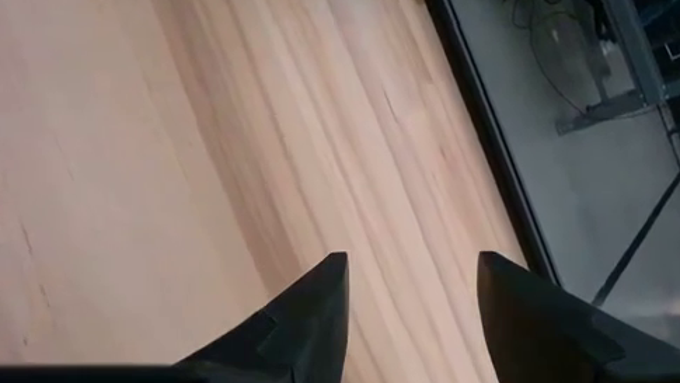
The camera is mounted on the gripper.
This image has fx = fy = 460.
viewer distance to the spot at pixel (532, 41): 2.607 m
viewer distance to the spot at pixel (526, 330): 0.078 m
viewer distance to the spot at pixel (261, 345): 0.064 m
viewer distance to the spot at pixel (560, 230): 2.305 m
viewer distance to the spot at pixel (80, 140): 0.227 m
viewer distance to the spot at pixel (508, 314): 0.085 m
